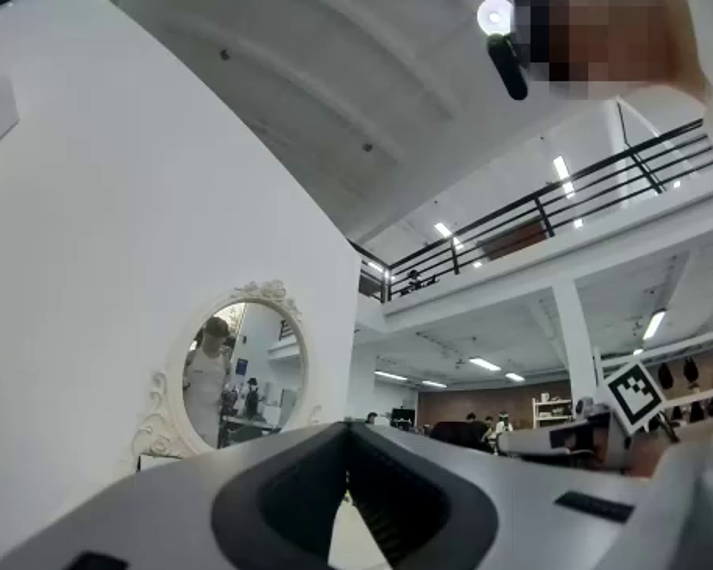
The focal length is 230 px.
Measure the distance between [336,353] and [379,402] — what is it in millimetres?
4739

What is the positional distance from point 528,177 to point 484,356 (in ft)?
12.05

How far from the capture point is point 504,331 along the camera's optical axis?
3612 mm

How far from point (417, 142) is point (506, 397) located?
656.9cm

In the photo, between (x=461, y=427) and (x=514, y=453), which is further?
(x=461, y=427)

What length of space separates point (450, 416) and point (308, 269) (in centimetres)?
614.7

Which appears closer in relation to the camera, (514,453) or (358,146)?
(514,453)

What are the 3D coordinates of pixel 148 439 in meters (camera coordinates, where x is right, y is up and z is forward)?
(-0.611, -0.440, 0.458)

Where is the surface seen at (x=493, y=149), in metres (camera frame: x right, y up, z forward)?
(2.381, 2.403, 3.586)

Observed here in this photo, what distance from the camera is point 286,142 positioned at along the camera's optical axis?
422.6 cm

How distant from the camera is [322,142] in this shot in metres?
4.21

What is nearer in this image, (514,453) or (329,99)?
(514,453)

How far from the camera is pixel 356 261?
1.41 meters

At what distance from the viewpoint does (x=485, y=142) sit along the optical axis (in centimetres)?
356.4

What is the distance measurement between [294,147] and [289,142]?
0.13 meters

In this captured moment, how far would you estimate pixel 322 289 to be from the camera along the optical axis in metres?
1.15

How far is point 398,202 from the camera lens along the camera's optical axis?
16.056 ft

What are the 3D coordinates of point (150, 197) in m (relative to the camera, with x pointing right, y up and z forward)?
(-0.778, 0.358, 0.707)

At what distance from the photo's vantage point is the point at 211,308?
2.423ft

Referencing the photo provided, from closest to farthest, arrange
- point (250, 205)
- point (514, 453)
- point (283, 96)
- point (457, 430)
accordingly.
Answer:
point (514, 453) → point (250, 205) → point (457, 430) → point (283, 96)

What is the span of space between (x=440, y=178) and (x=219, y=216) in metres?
4.44

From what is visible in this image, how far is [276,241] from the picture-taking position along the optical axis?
41.41 inches

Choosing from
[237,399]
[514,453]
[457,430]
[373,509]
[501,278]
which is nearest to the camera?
[373,509]
